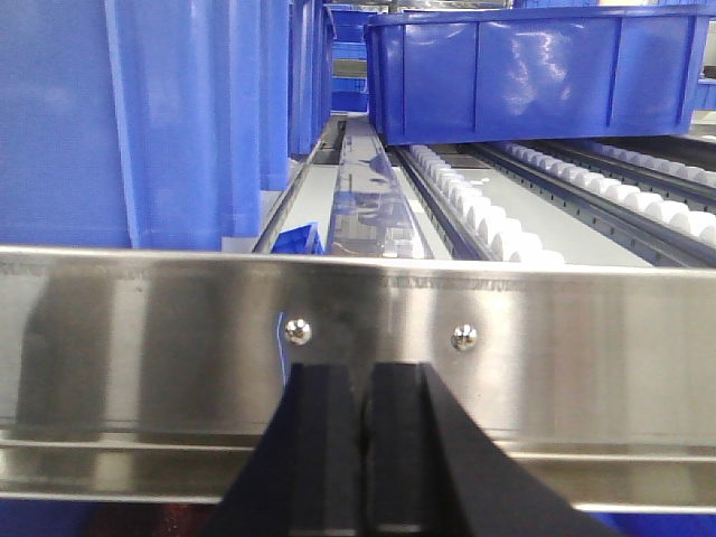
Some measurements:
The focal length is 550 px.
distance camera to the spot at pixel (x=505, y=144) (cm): 82.4
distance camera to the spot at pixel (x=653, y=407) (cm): 20.3
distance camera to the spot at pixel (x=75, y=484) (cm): 19.7
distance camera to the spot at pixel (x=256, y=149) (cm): 22.5
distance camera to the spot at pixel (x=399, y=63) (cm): 76.0
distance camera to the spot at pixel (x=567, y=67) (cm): 76.2
